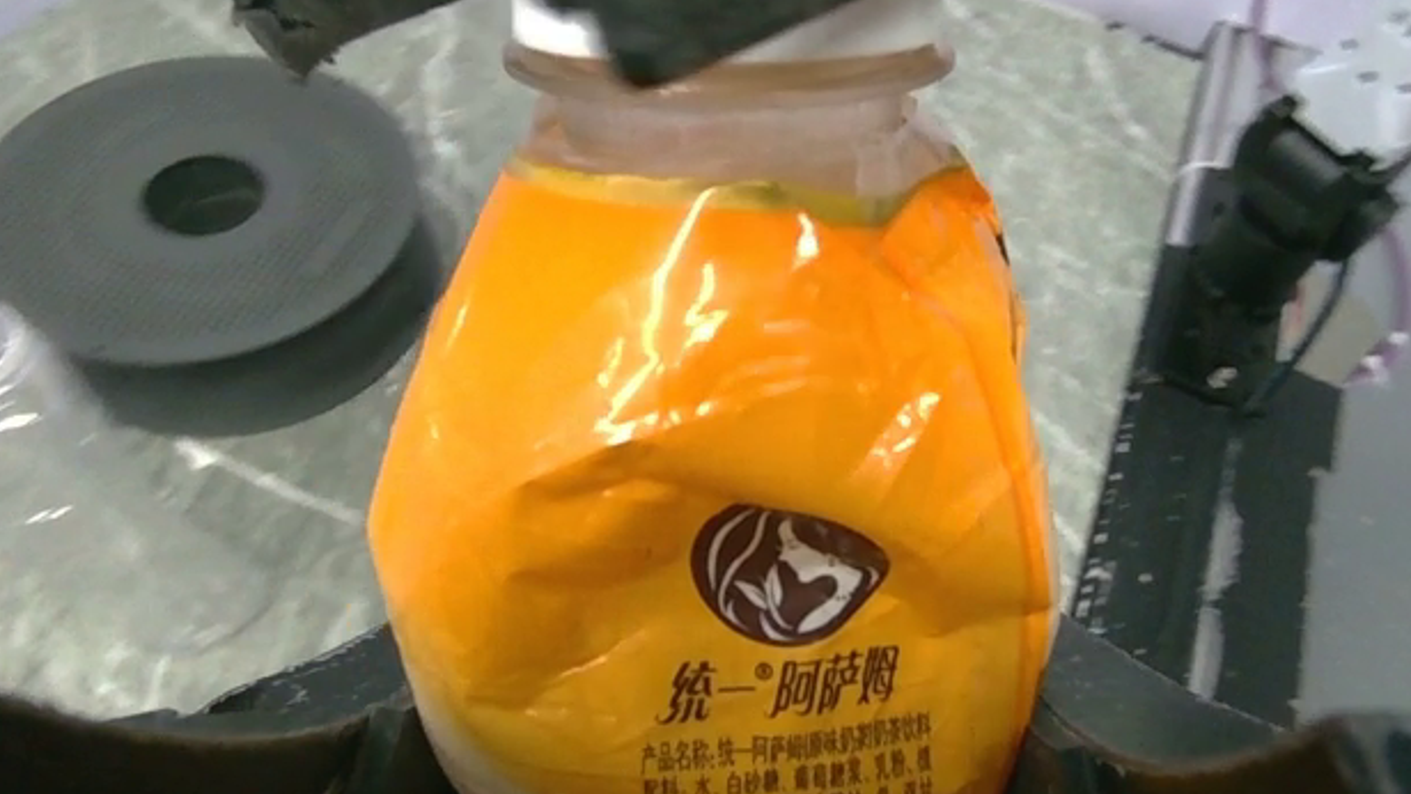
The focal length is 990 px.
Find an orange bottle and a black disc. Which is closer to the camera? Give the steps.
Orange bottle: pixel (712, 526), depth ≈ 6.3 cm
Black disc: pixel (191, 205), depth ≈ 49.1 cm
Depths: 6.3 < 49.1
Answer: orange bottle
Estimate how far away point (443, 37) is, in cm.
65.6
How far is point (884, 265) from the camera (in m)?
0.07
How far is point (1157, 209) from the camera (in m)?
0.67
